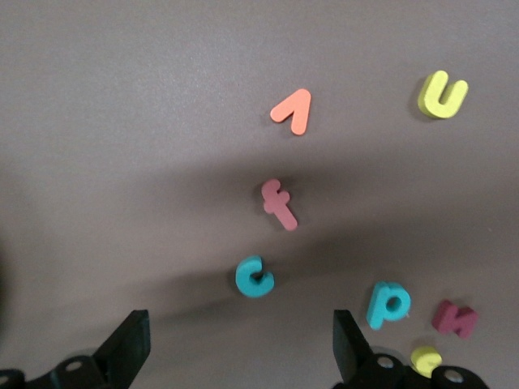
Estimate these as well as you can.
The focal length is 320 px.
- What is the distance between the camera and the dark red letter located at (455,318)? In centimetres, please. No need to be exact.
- 21 cm
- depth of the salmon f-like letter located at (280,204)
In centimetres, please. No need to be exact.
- 19 cm
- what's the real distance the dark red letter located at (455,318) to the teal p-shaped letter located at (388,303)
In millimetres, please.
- 48 mm
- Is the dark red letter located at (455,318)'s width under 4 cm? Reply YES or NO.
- YES
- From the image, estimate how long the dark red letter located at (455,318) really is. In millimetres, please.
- 28 mm
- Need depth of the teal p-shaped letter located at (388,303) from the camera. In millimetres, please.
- 213 mm
